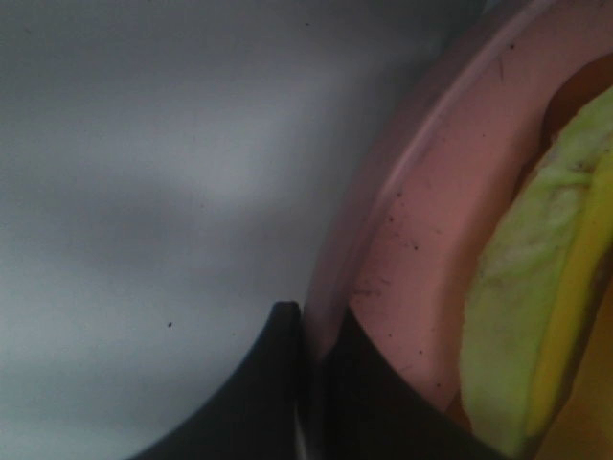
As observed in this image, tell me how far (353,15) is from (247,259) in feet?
0.369

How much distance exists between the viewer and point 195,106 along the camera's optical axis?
0.186m

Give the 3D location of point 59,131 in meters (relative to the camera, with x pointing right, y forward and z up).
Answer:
(-0.087, 0.170, 0.028)

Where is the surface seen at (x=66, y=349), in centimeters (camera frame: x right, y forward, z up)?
(-9.3, 18.7, -5.3)

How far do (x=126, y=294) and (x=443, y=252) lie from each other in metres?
0.129

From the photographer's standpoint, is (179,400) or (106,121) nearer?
(106,121)

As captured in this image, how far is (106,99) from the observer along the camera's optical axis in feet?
0.571

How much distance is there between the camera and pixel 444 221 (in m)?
0.118

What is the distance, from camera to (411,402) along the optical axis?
0.074m

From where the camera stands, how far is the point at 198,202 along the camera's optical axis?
7.66 inches

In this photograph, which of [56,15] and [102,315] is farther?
[102,315]

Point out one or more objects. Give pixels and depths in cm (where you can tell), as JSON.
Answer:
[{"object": "sandwich", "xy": [522, 317]}, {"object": "pink plate", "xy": [412, 241], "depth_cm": 11.6}]

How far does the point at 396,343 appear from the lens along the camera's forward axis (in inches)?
4.84

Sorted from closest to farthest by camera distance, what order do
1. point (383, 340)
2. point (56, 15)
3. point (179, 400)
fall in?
point (383, 340) → point (56, 15) → point (179, 400)

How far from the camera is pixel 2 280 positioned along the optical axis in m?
0.173

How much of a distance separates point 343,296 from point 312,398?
21 mm

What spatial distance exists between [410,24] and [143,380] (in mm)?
191

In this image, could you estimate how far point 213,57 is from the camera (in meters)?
0.185
